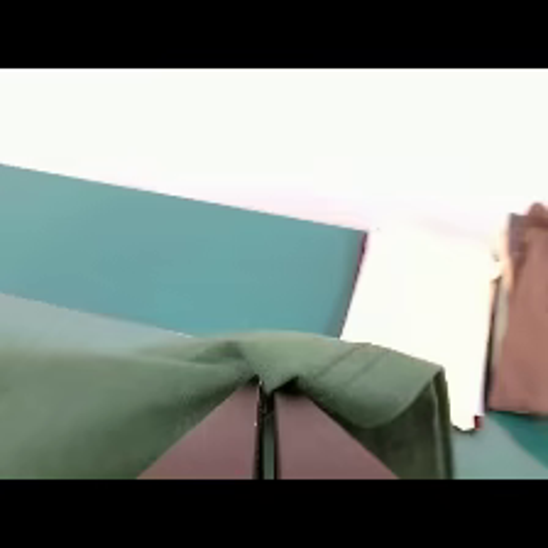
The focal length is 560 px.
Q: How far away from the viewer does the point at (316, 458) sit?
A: ~112 mm
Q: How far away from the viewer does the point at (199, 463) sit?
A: ~110 mm
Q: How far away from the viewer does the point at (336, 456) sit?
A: ~113 mm
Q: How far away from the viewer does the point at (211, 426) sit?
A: ~129 mm
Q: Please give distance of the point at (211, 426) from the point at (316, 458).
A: ~28 mm
